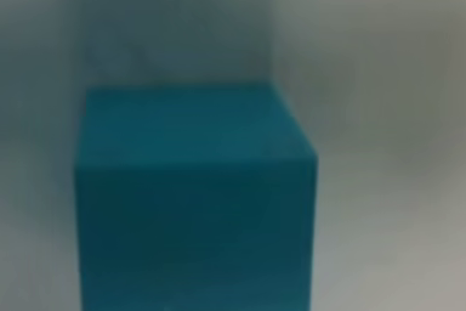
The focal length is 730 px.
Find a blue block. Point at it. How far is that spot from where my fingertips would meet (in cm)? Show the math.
Where the fingertips would meet: pixel (190, 281), depth ≈ 12.4 cm
Blue block: pixel (197, 176), depth ≈ 12.1 cm
Ahead = object depth - fingertip depth = 12.1 - 12.4 = -0.3 cm
Right of the fingertips ≈ 0.1 cm
Down from the fingertips ≈ -1.8 cm
Distance = √(ahead² + right² + down²) = √((-0.3)² + 0.1² + (-1.8)²) = 1.8 cm
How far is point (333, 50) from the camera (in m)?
0.16
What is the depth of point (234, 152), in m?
0.12
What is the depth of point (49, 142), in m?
0.16
